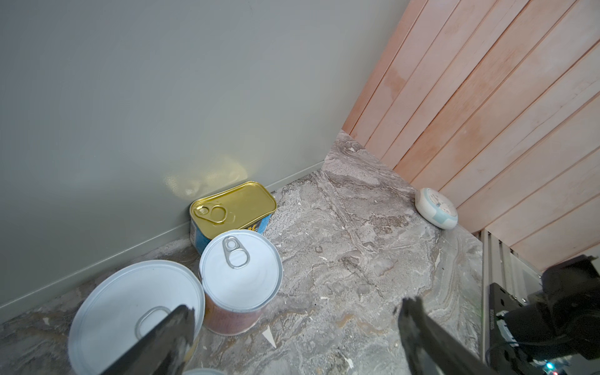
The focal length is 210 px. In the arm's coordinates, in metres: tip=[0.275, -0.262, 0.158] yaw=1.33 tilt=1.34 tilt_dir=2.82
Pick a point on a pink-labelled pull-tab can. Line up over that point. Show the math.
Pink-labelled pull-tab can: pixel (240, 276)
Where the gripper would land: below the picture
Error right in the picture: about -0.019 m
Error up in the picture: about 0.059 m
Picture right, in the arm's axes = (cos(yaw), sin(yaw)) = (cos(1.33), sin(1.33)) = (0.238, 0.971)
Picture up, in the arm's axes = (-sin(yaw), cos(yaw)) = (-0.971, 0.238)
Move = error right * picture right + error up * picture up = -0.019 * (0.238, 0.971) + 0.059 * (-0.971, 0.238) = (-0.062, -0.004) m
New position = tip + move = (0.275, -0.262) + (-0.062, -0.004) = (0.213, -0.266) m
Length of the move = sqrt((-0.062)^2 + (-0.004)^2) = 0.062 m
Already lined up (within 0.02 m)? 0.062 >= 0.02, so no
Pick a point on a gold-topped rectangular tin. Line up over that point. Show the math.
Gold-topped rectangular tin: pixel (232, 208)
Where the gripper would land: below the picture
Error right in the picture: about -0.041 m
Error up in the picture: about 0.139 m
Picture right, in the arm's axes = (cos(yaw), sin(yaw)) = (cos(1.33), sin(1.33)) = (0.238, 0.971)
Picture up, in the arm's axes = (-sin(yaw), cos(yaw)) = (-0.971, 0.238)
Move = error right * picture right + error up * picture up = -0.041 * (0.238, 0.971) + 0.139 * (-0.971, 0.238) = (-0.145, -0.007) m
New position = tip + move = (0.275, -0.262) + (-0.145, -0.007) = (0.130, -0.269) m
Length of the move = sqrt((-0.145)^2 + (-0.007)^2) = 0.145 m
Already lined up (within 0.02 m)? 0.145 >= 0.02, so no
